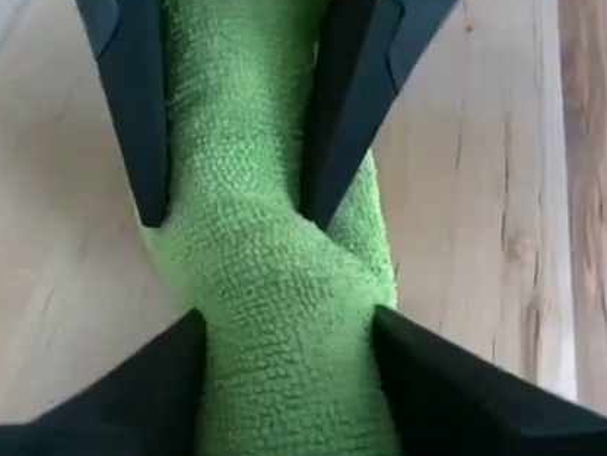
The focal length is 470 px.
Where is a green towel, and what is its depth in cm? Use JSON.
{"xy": [285, 282], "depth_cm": 9.6}
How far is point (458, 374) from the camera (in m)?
0.07
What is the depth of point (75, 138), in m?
0.14
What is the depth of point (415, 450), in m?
0.08
